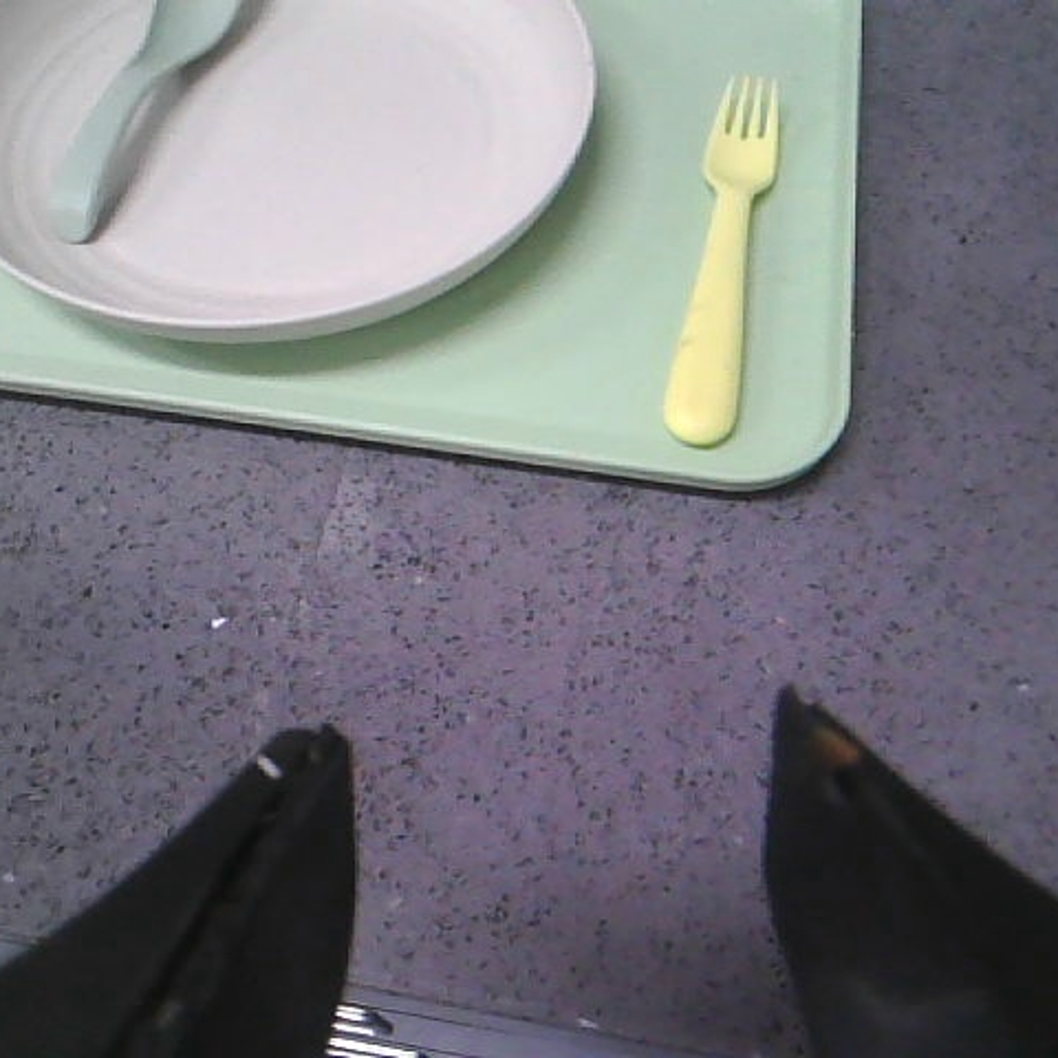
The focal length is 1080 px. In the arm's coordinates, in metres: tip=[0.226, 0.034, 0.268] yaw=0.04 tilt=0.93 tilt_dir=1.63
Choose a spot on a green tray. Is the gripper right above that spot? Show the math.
Green tray: at (532, 364)
Spot straight below the gripper: (576, 1020)
Error right in the image ≈ -0.009 m
Error up in the image ≈ 0.186 m
Image right, in the arm's axes = (cos(yaw), sin(yaw)) = (cos(0.04), sin(0.04)) = (0.999, 0.040)
Image up, in the arm's axes = (-sin(yaw), cos(yaw)) = (-0.040, 0.999)
Move = error right * image right + error up * image up = -0.009 * (0.999, 0.040) + 0.186 * (-0.040, 0.999) = (-0.016, 0.185) m
New position = tip + move = (0.226, 0.034) + (-0.016, 0.185) = (0.210, 0.219) m
Length of the move = sqrt((-0.016)^2 + 0.185^2) = 0.186 m
Lined up (within 0.02 m)? 0.186 >= 0.02, so no
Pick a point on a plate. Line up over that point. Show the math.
Plate: at (351, 159)
Spot straight below the gripper: (576, 1020)
Error right in the image ≈ -0.072 m
Error up in the image ≈ 0.278 m
Image right, in the arm's axes = (cos(yaw), sin(yaw)) = (cos(0.04), sin(0.04)) = (0.999, 0.040)
Image up, in the arm's axes = (-sin(yaw), cos(yaw)) = (-0.040, 0.999)
Move = error right * image right + error up * image up = -0.072 * (0.999, 0.040) + 0.278 * (-0.040, 0.999) = (-0.083, 0.275) m
New position = tip + move = (0.226, 0.034) + (-0.083, 0.275) = (0.143, 0.309) m
Length of the move = sqrt((-0.083)^2 + 0.275^2) = 0.287 m
Lined up before moving (within 0.02 m)? 0.287 >= 0.02, so no
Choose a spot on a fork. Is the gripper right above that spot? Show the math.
Fork: at (743, 144)
Spot straight below the gripper: (576, 1020)
Error right in the image ≈ 0.067 m
Error up in the image ≈ 0.281 m
Image right, in the arm's axes = (cos(yaw), sin(yaw)) = (cos(0.04), sin(0.04)) = (0.999, 0.040)
Image up, in the arm's axes = (-sin(yaw), cos(yaw)) = (-0.040, 0.999)
Move = error right * image right + error up * image up = 0.067 * (0.999, 0.040) + 0.281 * (-0.040, 0.999) = (0.056, 0.283) m
New position = tip + move = (0.226, 0.034) + (0.056, 0.283) = (0.282, 0.317) m
Length of the move = sqrt(0.056^2 + 0.283^2) = 0.288 m
Lined up (within 0.02 m)? 0.288 >= 0.02, so no
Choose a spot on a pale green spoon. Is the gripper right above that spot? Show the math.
Pale green spoon: at (71, 197)
Spot straight below the gripper: (576, 1020)
Error right in the image ≈ -0.159 m
Error up in the image ≈ 0.246 m
Image right, in the arm's axes = (cos(yaw), sin(yaw)) = (cos(0.04), sin(0.04)) = (0.999, 0.040)
Image up, in the arm's axes = (-sin(yaw), cos(yaw)) = (-0.040, 0.999)
Move = error right * image right + error up * image up = -0.159 * (0.999, 0.040) + 0.246 * (-0.040, 0.999) = (-0.169, 0.239) m
New position = tip + move = (0.226, 0.034) + (-0.169, 0.239) = (0.057, 0.273) m
Length of the move = sqrt((-0.169)^2 + 0.239^2) = 0.293 m
Lined up (within 0.02 m)? 0.293 >= 0.02, so no
